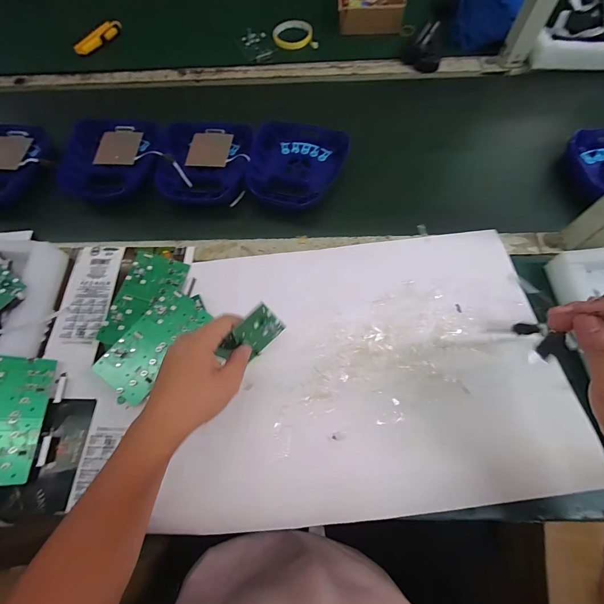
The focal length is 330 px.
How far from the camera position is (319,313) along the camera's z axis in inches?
18.93

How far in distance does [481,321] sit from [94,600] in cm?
52.4

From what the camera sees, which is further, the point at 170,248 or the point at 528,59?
the point at 528,59

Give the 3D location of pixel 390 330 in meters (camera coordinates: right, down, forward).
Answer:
(0.124, 0.041, 0.460)

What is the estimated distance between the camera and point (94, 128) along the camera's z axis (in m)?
0.605

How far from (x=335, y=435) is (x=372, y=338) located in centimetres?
13.9

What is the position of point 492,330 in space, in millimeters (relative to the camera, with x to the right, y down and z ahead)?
(259, 39, 444)

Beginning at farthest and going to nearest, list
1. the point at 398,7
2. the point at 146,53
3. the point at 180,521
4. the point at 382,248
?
the point at 146,53, the point at 398,7, the point at 382,248, the point at 180,521

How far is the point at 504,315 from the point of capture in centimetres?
44.8

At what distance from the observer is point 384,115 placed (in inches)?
29.13

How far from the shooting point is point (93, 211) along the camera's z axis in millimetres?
613

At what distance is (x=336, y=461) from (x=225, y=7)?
1432mm

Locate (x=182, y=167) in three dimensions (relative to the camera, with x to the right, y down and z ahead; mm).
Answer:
(-213, -238, 580)

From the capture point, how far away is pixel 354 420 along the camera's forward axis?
0.415 meters

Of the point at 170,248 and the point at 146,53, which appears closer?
the point at 170,248

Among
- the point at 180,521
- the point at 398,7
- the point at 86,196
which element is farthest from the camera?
the point at 398,7

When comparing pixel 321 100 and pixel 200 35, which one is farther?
pixel 200 35

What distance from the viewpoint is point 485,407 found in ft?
1.333

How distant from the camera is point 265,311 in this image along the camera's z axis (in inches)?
15.13

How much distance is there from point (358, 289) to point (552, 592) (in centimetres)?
48.4

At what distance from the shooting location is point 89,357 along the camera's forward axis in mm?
462

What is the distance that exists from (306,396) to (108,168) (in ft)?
1.809

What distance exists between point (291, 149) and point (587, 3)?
0.665 meters
